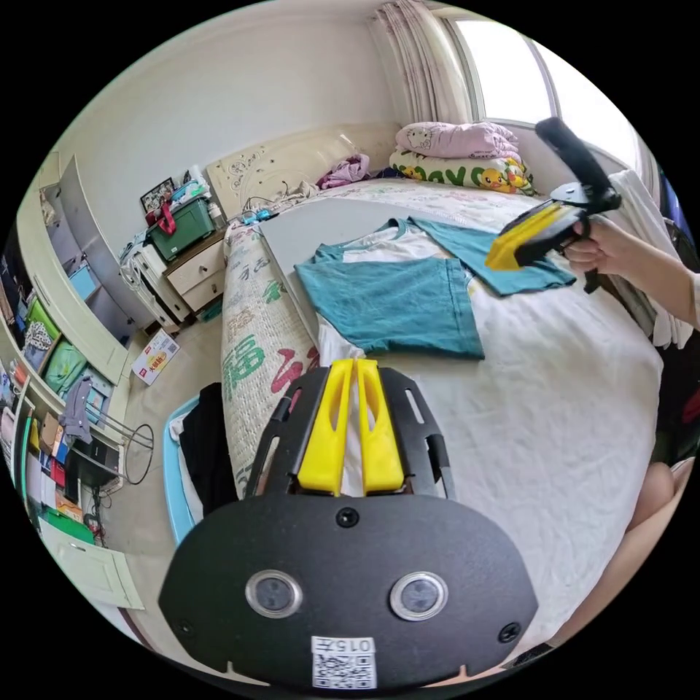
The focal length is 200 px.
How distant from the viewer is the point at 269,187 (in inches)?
50.00

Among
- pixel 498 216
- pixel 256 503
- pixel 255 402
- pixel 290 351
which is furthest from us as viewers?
pixel 498 216

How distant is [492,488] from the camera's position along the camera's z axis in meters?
0.11

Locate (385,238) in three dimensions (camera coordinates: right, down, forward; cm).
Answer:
(7.0, -24.7, 38.7)

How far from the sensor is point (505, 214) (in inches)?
18.16

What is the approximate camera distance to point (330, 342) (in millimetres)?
227

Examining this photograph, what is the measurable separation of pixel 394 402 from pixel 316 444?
0.04 m

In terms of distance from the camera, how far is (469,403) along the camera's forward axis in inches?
6.17

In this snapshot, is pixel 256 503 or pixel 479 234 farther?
pixel 479 234

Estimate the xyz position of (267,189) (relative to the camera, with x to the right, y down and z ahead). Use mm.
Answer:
(-704, -1379, 1274)

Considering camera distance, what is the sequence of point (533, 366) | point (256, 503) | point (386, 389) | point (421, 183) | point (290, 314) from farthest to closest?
1. point (421, 183)
2. point (290, 314)
3. point (533, 366)
4. point (386, 389)
5. point (256, 503)

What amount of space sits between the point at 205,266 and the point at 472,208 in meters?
1.52

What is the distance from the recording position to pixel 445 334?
0.20m

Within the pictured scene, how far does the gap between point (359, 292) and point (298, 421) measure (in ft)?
0.77

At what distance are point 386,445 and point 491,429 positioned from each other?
124 millimetres

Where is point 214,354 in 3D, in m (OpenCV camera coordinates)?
(-0.822, -0.011, 1.058)

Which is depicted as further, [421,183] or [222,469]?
[421,183]

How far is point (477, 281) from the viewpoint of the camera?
0.824 ft

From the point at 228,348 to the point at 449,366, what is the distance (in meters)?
0.34

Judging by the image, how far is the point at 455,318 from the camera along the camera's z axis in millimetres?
215

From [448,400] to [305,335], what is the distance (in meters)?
0.20

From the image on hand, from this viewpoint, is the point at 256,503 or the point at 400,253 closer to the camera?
the point at 256,503

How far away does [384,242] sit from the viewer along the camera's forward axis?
1.207 ft
